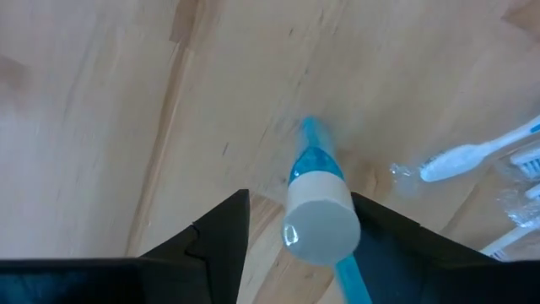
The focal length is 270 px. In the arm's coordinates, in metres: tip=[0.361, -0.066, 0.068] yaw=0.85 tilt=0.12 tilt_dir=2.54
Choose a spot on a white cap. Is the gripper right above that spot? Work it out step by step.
White cap: pixel (321, 223)
Spot straight below the gripper: (297, 202)
Gap right in the image ≈ 0.004 m
Gap up in the image ≈ 0.008 m (as if seen from straight overhead; perspective puts the point's pixel below the landing spot)
Image right, in the arm's axes = (cos(yaw), sin(yaw)) = (cos(0.85), sin(0.85)) = (0.660, 0.751)
Image up, in the arm's axes = (-sin(yaw), cos(yaw)) = (-0.751, 0.660)
Move = gap right × image right + gap up × image up = 0.004 × (0.660, 0.751) + 0.008 × (-0.751, 0.660) = (-0.003, 0.008) m
Target = tip + move = (0.361, -0.066) + (-0.003, 0.008) = (0.358, -0.058) m
Length of the move = √((-0.003)² + 0.008²) = 0.009 m
Lined up (within 0.02 m)? 0.009 < 0.02, so yes
